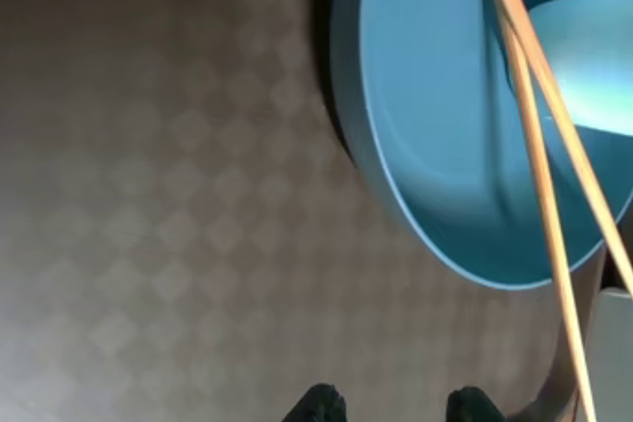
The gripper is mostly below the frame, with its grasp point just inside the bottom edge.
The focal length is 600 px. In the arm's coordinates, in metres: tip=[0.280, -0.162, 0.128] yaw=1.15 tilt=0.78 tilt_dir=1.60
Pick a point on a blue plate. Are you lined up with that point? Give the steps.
Blue plate: at (422, 93)
Spot straight below the gripper: (114, 264)
Gap right in the image ~ 0.133 m
Gap up in the image ~ 0.060 m
Image right, in the arm's axes = (cos(yaw), sin(yaw)) = (cos(1.15), sin(1.15)) = (0.408, 0.913)
Image up, in the arm's axes = (-sin(yaw), cos(yaw)) = (-0.913, 0.408)
Move = gap right * image right + gap up * image up = 0.133 * (0.408, 0.913) + 0.060 * (-0.913, 0.408) = (-0.001, 0.146) m
Target = tip + move = (0.280, -0.162) + (-0.001, 0.146) = (0.279, -0.016) m
Distance to move = sqrt((-0.001)**2 + 0.146**2) = 0.146 m
Lined up (within 0.02 m)? 0.146 >= 0.02, so no
